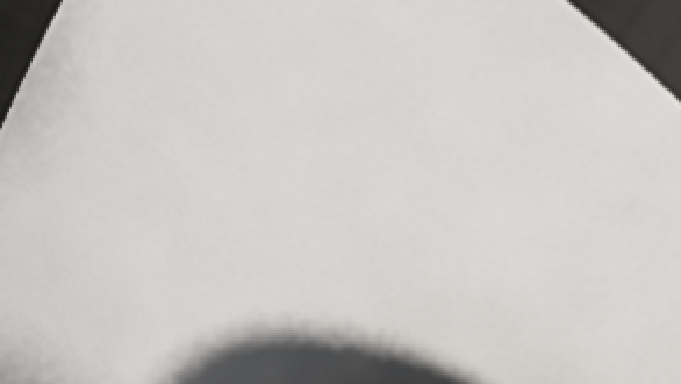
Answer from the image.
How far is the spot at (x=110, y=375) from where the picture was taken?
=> around 5.3 inches
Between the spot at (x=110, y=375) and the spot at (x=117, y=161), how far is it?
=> around 1.8 inches
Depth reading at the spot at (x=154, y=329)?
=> around 5.1 inches
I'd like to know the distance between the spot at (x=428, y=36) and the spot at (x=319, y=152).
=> around 1.0 inches
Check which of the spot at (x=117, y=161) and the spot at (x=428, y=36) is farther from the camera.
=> the spot at (x=117, y=161)
